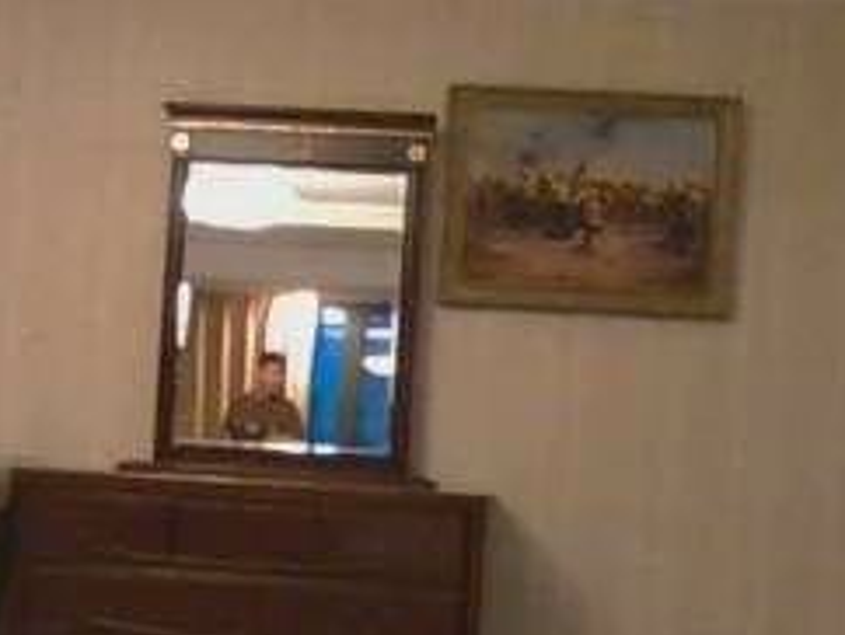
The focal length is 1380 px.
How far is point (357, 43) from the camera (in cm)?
367.6
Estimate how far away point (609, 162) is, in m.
3.656
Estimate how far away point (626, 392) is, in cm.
366.1
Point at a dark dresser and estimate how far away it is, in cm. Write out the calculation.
Position in the image: (316, 594)
Opposite edges: (13, 576), (476, 605)
Span in pixels = sqrt((476 - 13)^2 + (605 - 576)^2) = 464 px
Real span ≈ 109.7 cm
Distance = focal length * real span / span in pixels = 1380 * 109.7 / 464 = 326.3 cm
